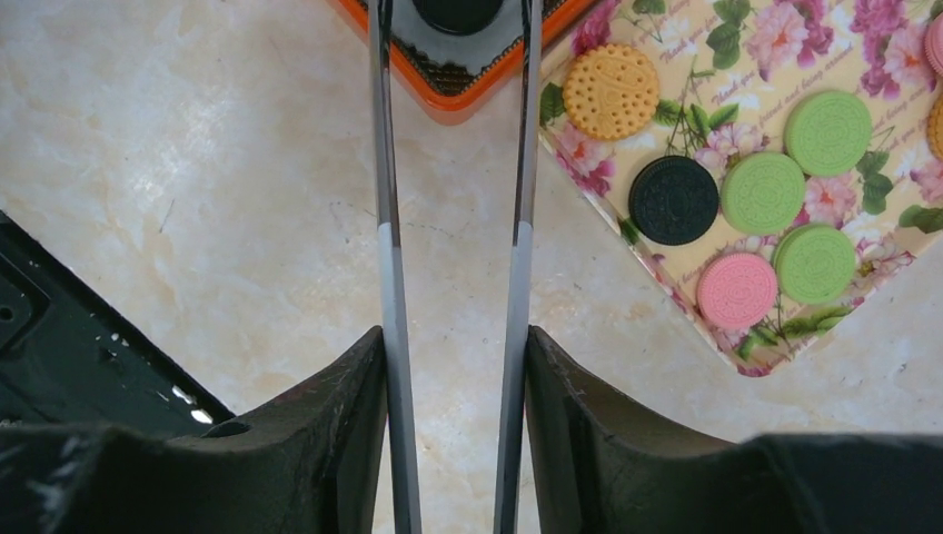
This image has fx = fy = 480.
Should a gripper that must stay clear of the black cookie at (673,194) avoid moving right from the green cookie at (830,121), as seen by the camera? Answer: no
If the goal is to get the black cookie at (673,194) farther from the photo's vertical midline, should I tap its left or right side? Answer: left
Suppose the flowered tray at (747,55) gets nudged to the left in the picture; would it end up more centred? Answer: yes
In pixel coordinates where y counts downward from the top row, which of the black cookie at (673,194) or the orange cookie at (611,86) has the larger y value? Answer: the black cookie
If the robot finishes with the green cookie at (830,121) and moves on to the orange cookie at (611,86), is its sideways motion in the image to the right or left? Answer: left
